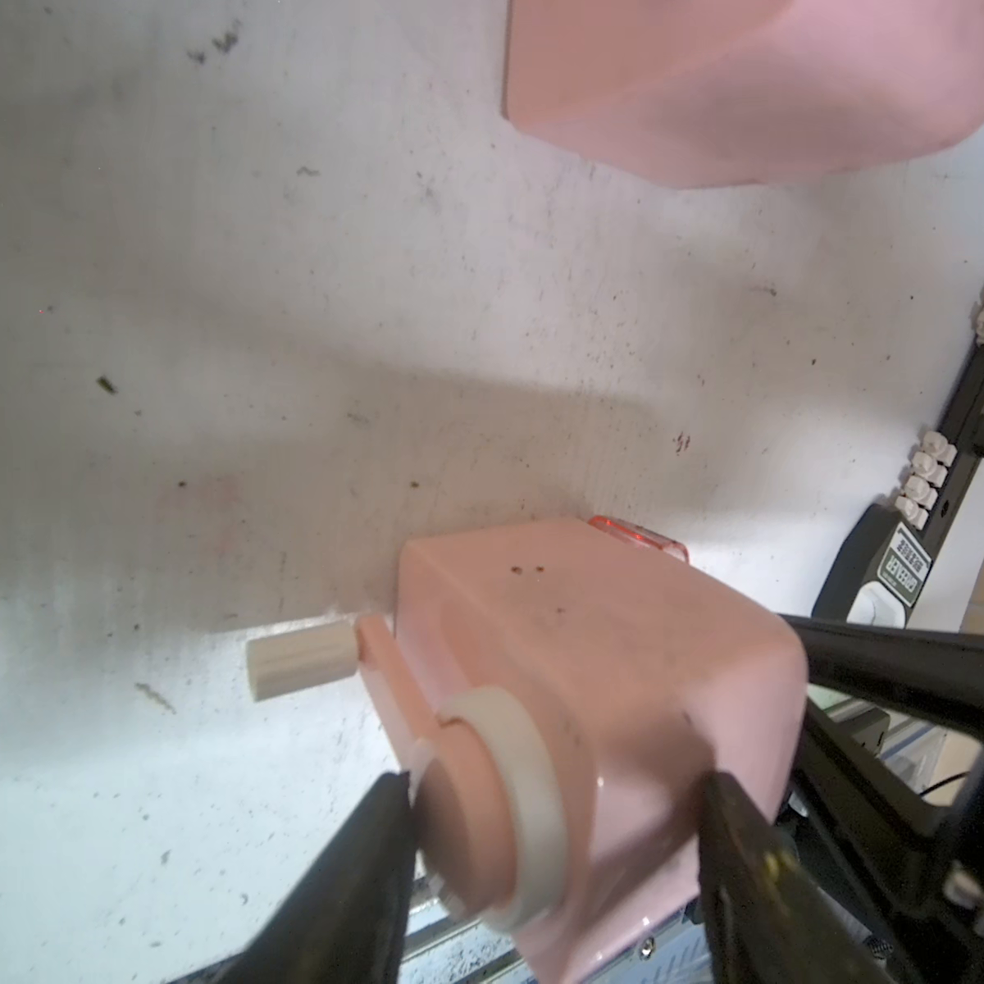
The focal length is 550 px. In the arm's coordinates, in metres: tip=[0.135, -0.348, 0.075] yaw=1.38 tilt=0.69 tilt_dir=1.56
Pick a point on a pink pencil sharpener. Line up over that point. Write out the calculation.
Pink pencil sharpener: at (590, 683)
Spot straight below the gripper: (557, 801)
Offset right in the image ~ 0.005 m
Offset up in the image ~ 0.021 m
Image right, in the arm's axes = (cos(yaw), sin(yaw)) = (cos(1.38), sin(1.38)) = (0.190, 0.982)
Image up, in the arm's axes = (-sin(yaw), cos(yaw)) = (-0.982, 0.190)
Move = offset right * image right + offset up * image up = 0.005 * (0.190, 0.982) + 0.021 * (-0.982, 0.190) = (-0.020, 0.009) m
New position = tip + move = (0.135, -0.348) + (-0.020, 0.009) = (0.115, -0.339) m
Length of the move = sqrt((-0.020)**2 + 0.009**2) = 0.022 m
Already lined up (within 0.02 m)? 0.022 >= 0.02, so no
